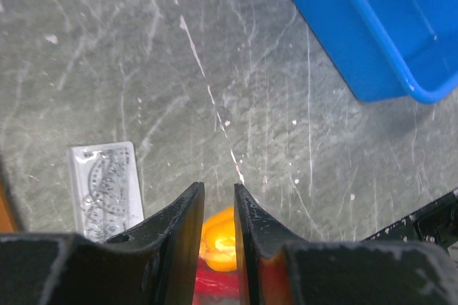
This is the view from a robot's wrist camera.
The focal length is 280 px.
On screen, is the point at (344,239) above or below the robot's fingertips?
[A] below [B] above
A
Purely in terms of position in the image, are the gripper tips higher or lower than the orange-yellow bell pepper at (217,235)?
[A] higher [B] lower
A
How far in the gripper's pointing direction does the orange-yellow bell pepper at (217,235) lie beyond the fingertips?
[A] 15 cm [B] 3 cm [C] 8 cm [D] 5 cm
D
